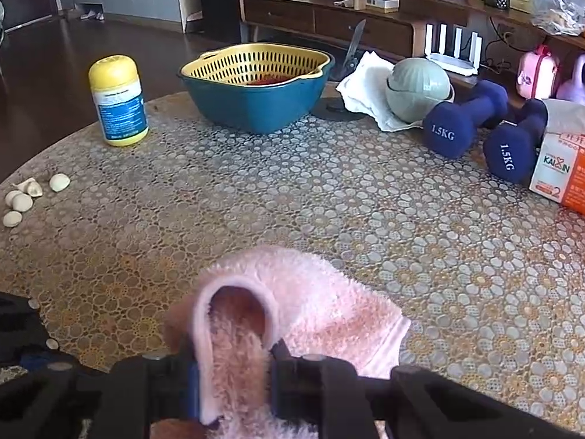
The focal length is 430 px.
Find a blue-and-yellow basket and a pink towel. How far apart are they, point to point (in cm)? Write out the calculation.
Blue-and-yellow basket: pixel (274, 111), depth ≈ 49.1 cm
Pink towel: pixel (259, 297), depth ≈ 11.4 cm
Difference in the image plane ≈ 16.5 cm
Depth difference = 49.1 - 11.4 = 37.7 cm
Distance = √(difference in the image plane² + depth difference²) = √(16.5² + 37.7²) = 41.2 cm
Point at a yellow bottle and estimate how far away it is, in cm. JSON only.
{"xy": [113, 77], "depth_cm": 47.8}
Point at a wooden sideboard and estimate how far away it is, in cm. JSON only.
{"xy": [326, 24], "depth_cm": 195.5}
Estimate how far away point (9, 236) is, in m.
0.420
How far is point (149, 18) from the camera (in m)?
3.290
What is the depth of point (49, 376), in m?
0.081
